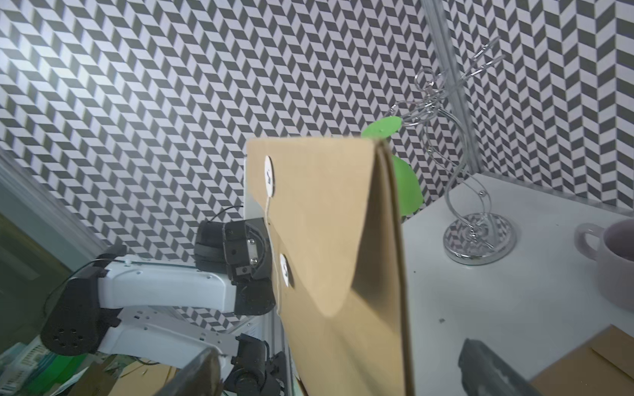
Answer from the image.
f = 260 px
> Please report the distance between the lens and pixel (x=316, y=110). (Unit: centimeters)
Approx. 65.2 cm
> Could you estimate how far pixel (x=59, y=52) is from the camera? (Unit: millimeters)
Approx. 508 mm
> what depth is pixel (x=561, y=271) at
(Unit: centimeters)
Approx. 42.5 cm
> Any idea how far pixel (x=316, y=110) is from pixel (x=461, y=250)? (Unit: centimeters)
Approx. 45.6 cm
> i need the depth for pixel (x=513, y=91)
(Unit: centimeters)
Approx. 56.0 cm
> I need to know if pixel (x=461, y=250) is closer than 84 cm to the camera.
Yes
